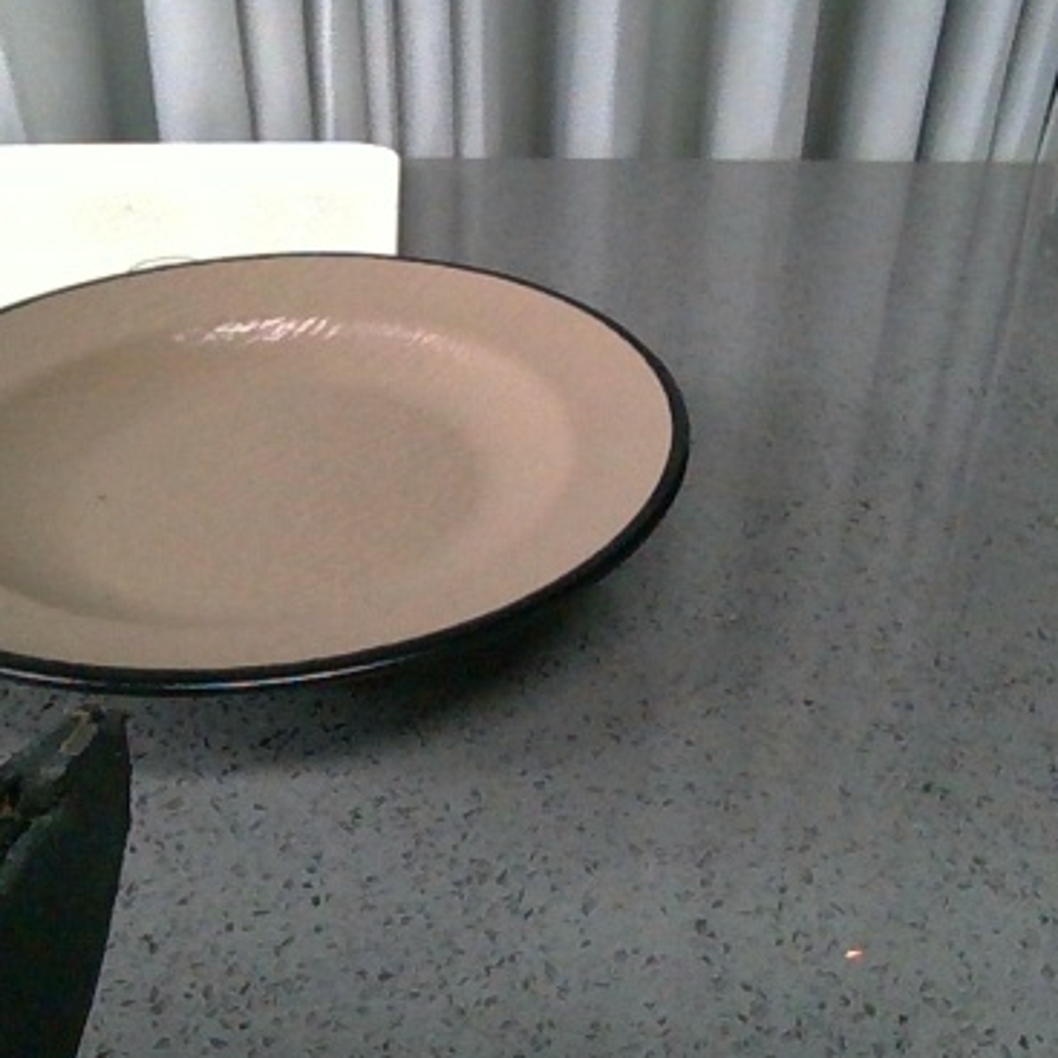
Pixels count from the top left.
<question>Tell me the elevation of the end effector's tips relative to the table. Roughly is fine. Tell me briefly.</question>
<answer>I'd estimate 114 mm.</answer>
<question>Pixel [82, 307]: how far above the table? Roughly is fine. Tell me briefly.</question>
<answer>It's 48 mm up.</answer>
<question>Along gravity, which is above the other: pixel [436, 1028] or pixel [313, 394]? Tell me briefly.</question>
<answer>It's pixel [313, 394].</answer>
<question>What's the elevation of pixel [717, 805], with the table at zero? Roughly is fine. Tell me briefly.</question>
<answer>It's 0 mm up.</answer>
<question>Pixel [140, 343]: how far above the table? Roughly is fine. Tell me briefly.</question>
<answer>It's 37 mm up.</answer>
